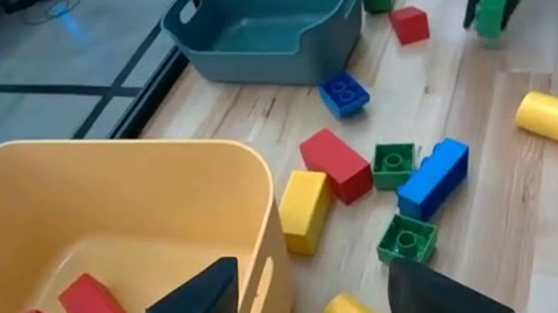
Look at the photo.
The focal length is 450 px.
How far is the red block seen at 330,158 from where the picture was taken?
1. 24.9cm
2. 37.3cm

2.

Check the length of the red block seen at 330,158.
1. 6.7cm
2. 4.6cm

1.

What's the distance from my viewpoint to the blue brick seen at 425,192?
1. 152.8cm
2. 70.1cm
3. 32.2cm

3.

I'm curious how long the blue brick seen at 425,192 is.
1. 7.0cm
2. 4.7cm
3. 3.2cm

1.

